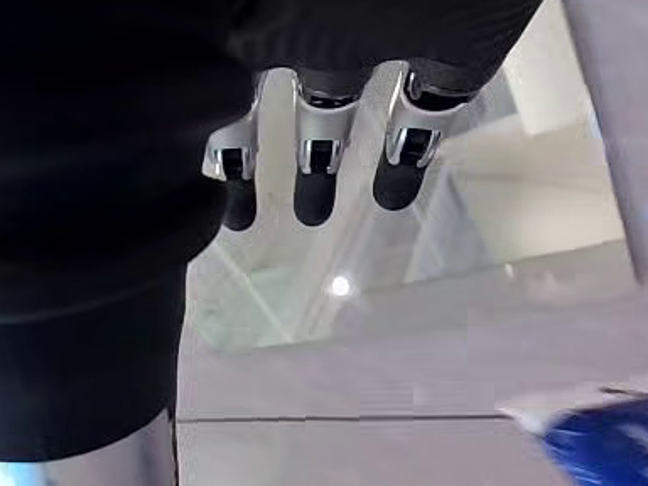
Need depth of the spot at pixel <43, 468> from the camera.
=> 5.6 cm
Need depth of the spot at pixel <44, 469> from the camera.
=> 5.6 cm
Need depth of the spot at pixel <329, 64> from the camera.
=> 9.0 cm
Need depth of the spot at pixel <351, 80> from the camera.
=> 13.8 cm
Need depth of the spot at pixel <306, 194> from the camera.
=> 23.0 cm
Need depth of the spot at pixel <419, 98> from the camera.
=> 15.0 cm
